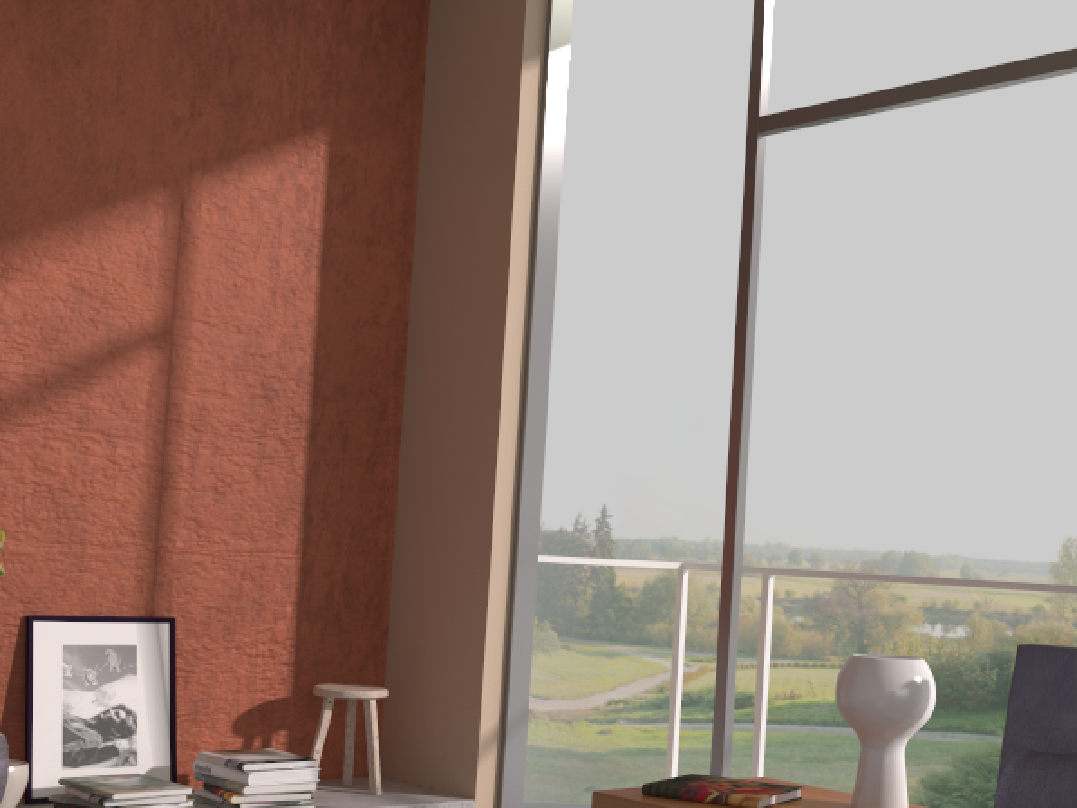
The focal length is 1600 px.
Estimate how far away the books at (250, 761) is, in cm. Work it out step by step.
Opposite edges: (196, 764), (317, 761)
Physical size ≈ 37.2 cm
Size in the image = √((317 - 196)² + (764 - 761)²) = 121 px
Depth = focal length · physical size / size in the image = 1600 · 37.2 / 121 = 491.9 cm
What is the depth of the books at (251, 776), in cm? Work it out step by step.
Opposite edges: (194, 775), (318, 776)
Physical size ≈ 38.2 cm
Size in the image = √((318 - 194)² + (776 - 775)²) = 124 px
Depth = focal length · physical size / size in the image = 1600 · 38.2 / 124 = 492.9 cm
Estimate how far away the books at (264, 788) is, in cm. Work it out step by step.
Opposite edges: (195, 778), (317, 786)
Physical size ≈ 37.5 cm
Size in the image = √((317 - 195)² + (786 - 778)²) = 122 px
Depth = focal length · physical size / size in the image = 1600 · 37.5 / 122 = 491.8 cm
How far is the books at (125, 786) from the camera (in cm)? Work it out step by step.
Opposite edges: (68, 791), (188, 785)
Physical size ≈ 35.0 cm
Size in the image = √((188 - 68)² + (791 - 785)²) = 120 px
Depth = focal length · physical size / size in the image = 1600 · 35.0 / 120 = 466.7 cm
